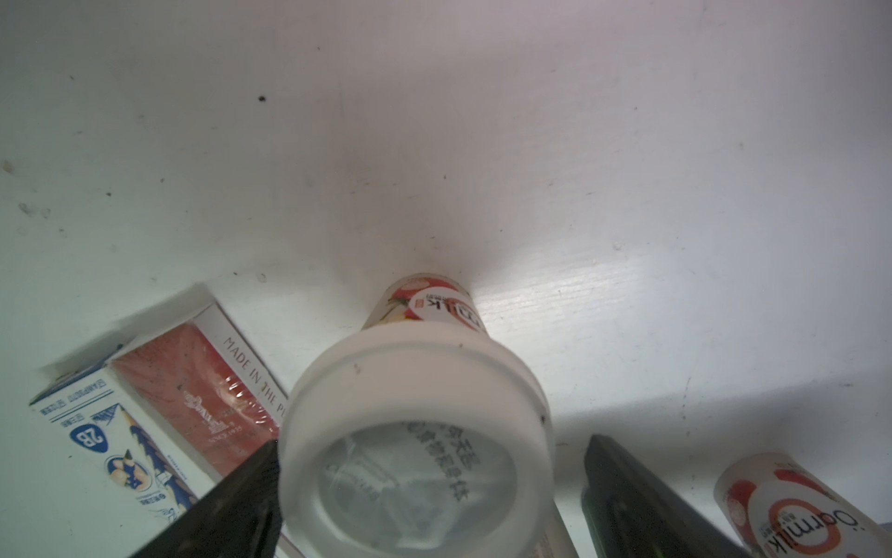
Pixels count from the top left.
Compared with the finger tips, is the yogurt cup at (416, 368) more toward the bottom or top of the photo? Top
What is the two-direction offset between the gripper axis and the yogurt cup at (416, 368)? Left by 0.2 inches, then up by 1.7 inches
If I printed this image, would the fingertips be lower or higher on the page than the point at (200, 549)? Higher
